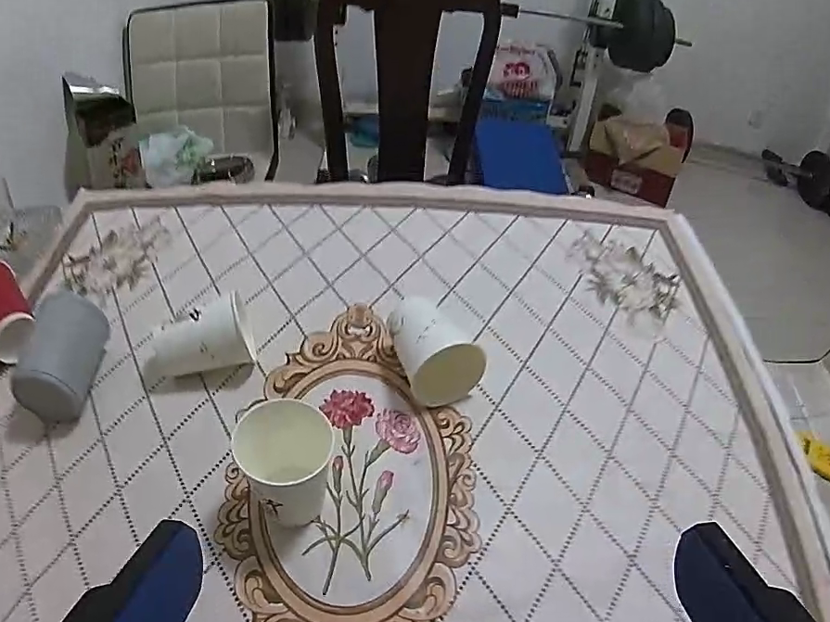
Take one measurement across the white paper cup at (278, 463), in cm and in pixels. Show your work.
Physical span ≈ 7.8 cm
Endpoints: (269, 503), (295, 399)
Apparent span = √((295 − 269)² + (503 − 399)²) = 107 px
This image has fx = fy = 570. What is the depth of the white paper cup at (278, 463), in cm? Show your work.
Depth = focal length × physical span / apparent span = 570 × 7.8 / 107 = 41.6 cm
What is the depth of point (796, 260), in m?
2.12
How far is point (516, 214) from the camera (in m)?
0.75
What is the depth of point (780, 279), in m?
2.00
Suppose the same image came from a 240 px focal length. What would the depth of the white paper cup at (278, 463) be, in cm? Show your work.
Depth = focal length × physical span / apparent span = 240 × 7.8 / 107 = 17.5 cm
